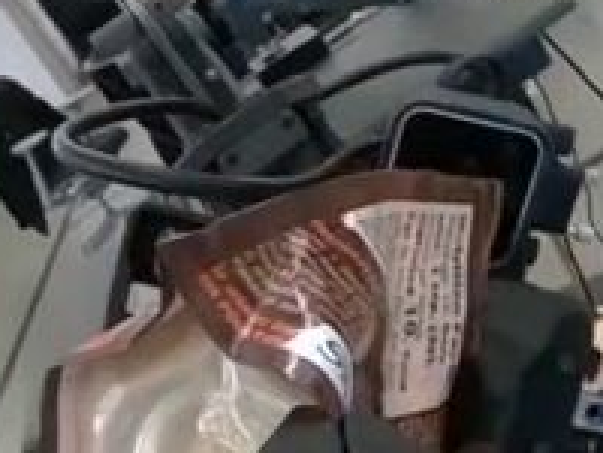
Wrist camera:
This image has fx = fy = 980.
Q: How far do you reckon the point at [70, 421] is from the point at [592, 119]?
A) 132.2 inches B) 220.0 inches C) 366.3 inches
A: A)
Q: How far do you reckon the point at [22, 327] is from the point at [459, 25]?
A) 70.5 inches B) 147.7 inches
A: B)
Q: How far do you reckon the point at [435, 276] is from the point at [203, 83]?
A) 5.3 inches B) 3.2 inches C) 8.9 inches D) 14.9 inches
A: D)
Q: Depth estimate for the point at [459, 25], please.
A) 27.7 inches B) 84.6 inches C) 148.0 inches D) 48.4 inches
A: D)
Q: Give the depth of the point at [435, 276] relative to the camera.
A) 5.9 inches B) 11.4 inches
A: A)
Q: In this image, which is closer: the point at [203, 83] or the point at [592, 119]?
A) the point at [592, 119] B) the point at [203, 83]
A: B)
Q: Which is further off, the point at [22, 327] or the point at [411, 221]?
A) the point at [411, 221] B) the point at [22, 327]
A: B)
